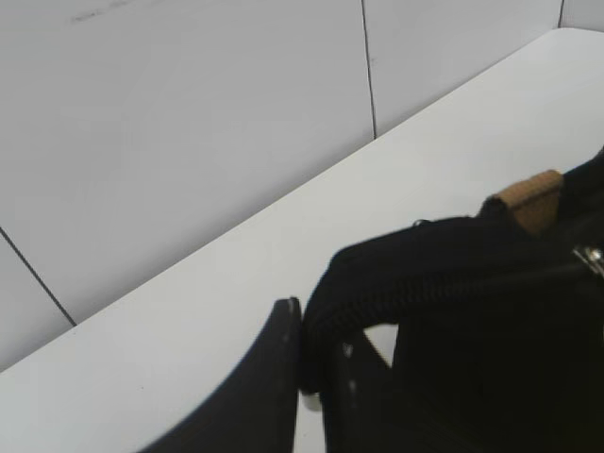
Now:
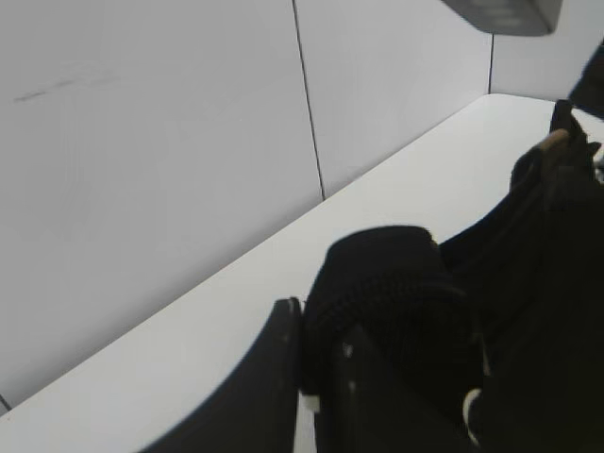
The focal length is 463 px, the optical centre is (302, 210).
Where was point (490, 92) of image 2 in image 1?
[560, 25]
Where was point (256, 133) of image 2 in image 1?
[309, 64]
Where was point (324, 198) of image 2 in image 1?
[375, 137]
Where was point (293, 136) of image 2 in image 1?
[346, 69]
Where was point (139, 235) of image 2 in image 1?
[191, 166]
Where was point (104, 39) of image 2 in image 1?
out of view
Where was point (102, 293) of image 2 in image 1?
[156, 223]
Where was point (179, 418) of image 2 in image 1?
[233, 342]
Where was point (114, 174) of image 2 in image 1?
[168, 102]
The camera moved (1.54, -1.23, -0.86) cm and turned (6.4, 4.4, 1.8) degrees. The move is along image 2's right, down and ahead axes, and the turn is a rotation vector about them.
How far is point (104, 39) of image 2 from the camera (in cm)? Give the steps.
Match in image 1: out of view, so can't triangulate
Depth by eye ≈ 37.1 cm
